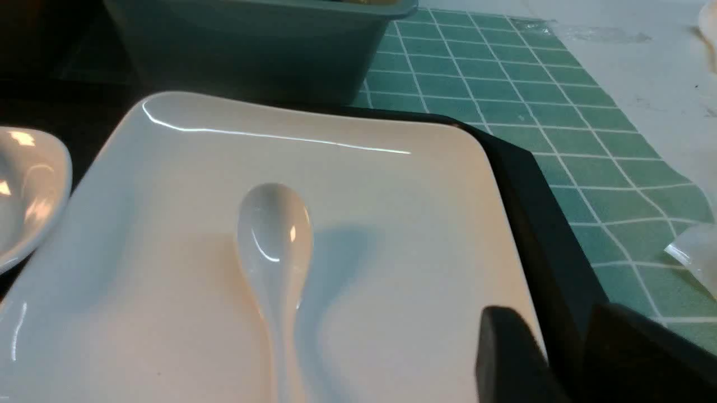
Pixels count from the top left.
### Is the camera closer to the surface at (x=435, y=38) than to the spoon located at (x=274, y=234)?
no

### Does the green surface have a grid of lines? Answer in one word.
Yes

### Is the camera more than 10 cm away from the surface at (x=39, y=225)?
yes

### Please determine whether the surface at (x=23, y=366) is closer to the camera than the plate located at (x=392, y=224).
yes

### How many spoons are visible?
One spoon

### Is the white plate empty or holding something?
The white plate is holding a spoon.

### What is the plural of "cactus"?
Cacti or cactuses

